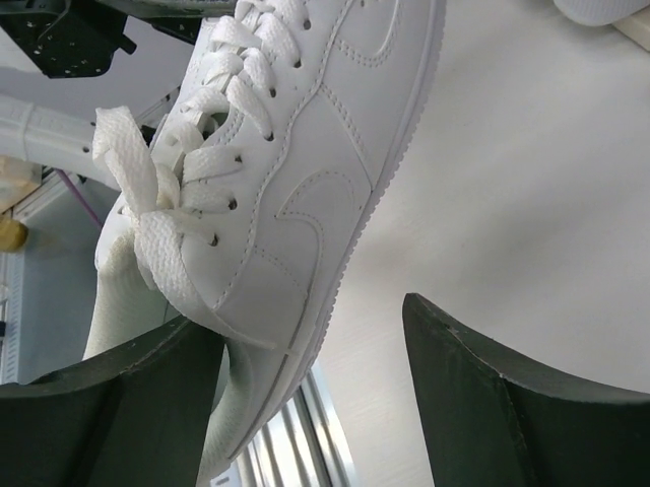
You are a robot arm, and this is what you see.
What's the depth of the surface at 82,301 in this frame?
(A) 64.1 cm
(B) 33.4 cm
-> A
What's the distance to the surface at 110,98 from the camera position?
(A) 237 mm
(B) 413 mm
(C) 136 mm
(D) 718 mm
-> D
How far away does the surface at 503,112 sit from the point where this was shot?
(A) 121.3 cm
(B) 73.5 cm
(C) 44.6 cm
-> C
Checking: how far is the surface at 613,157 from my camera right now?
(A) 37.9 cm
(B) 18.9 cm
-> A
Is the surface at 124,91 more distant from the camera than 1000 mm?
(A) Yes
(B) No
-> B
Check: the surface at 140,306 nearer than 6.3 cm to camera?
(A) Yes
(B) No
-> B
